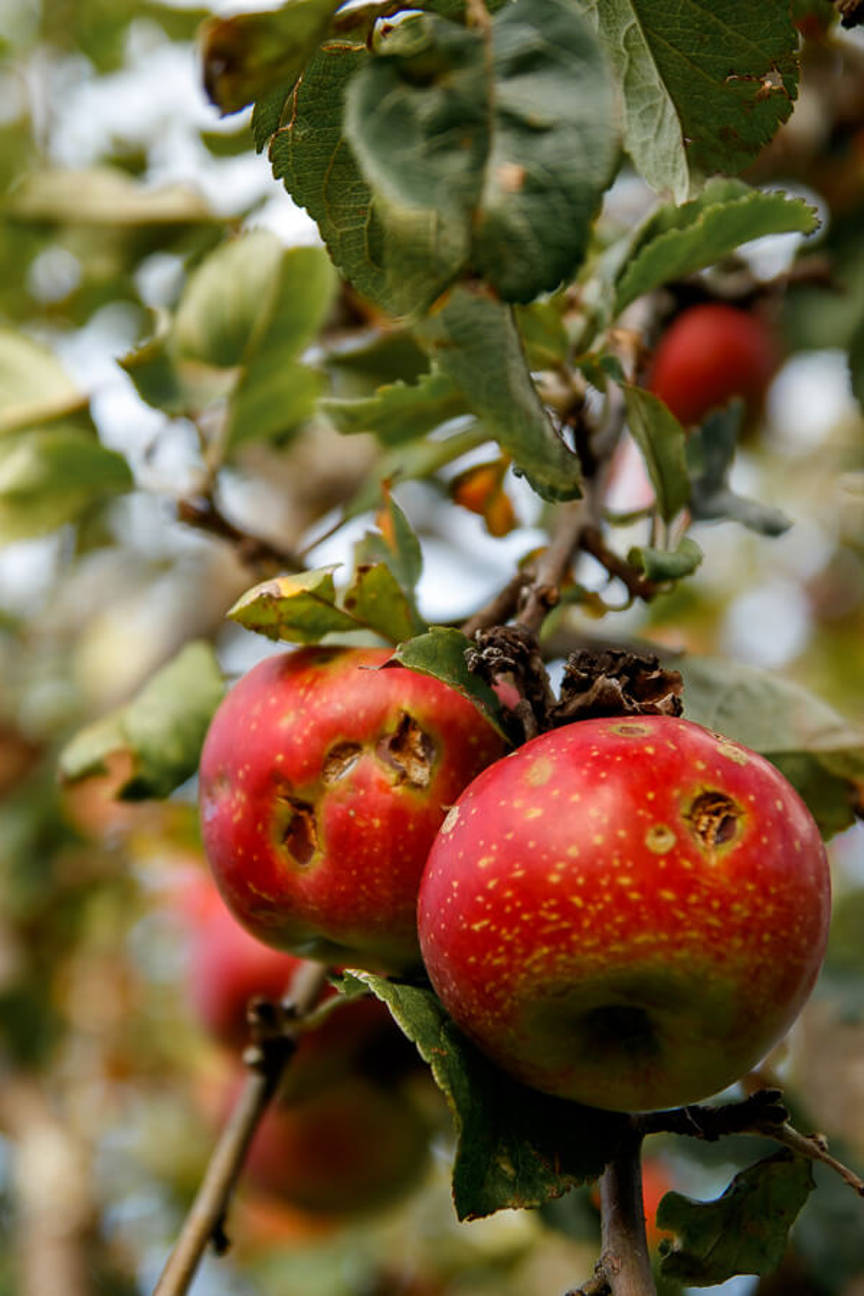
- Quick check: how far is the apple leaf @ column 500, row 1116 from the twig @ column 552, row 566? A rough figure will do.
- Straight line: 12cm.
- Quick check: how far is point column 267, row 822 from the ripe red apple @ column 625, row 912? A rough figure will do.
- Straight line: 8cm.
- Quick check: how far is point column 664, row 147 from point column 366, row 889? A rough figure will do.
- Straight line: 14cm.
- Depth reading at the twig @ column 552, row 566? A rough figure will do.
- I'd estimate 39cm.
- Depth to the apple leaf @ column 500, row 1116, please. A rough figure will do.
- Roughly 32cm.
- In terms of distance from the camera, does point column 264, row 259 exceed point column 267, row 822? Reply YES or NO.
- YES
